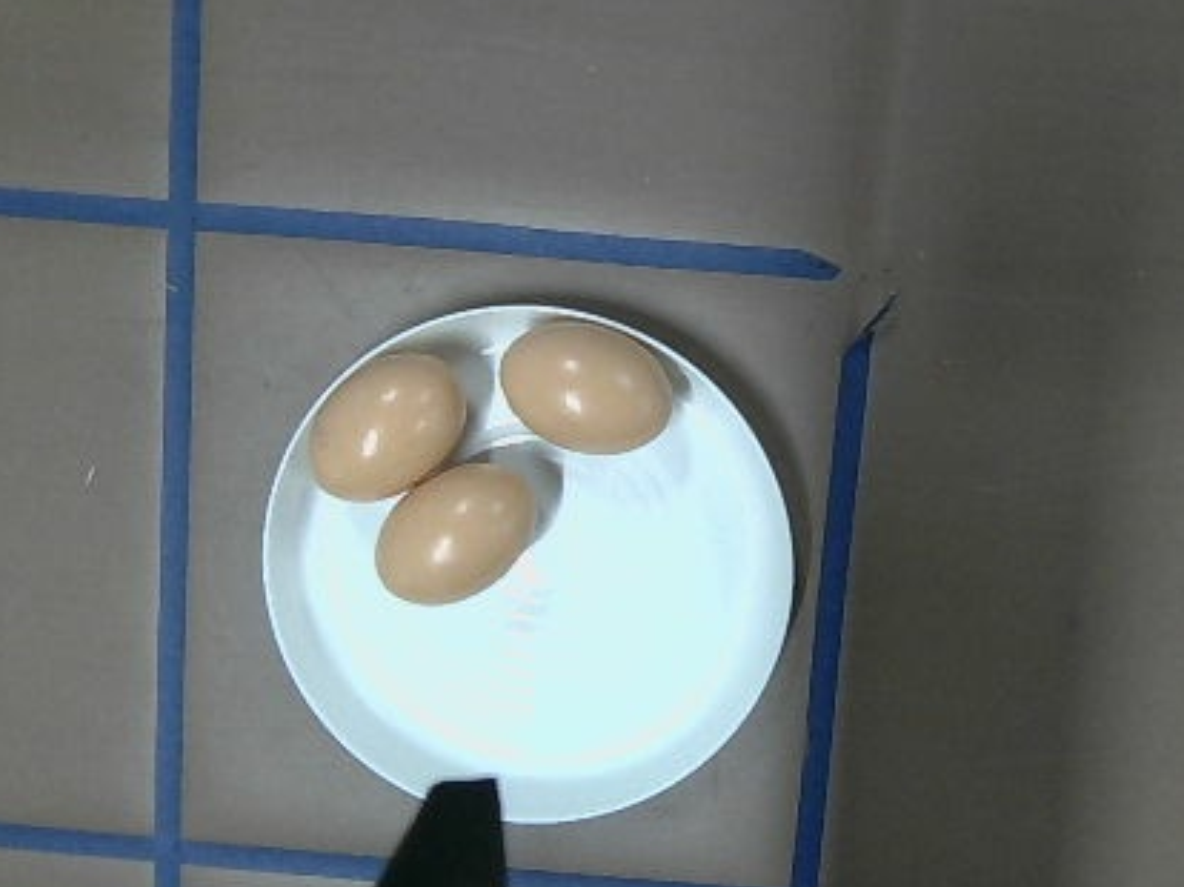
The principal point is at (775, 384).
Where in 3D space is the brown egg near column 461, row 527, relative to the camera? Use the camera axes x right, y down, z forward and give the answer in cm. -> -10.2, 4.7, 43.1
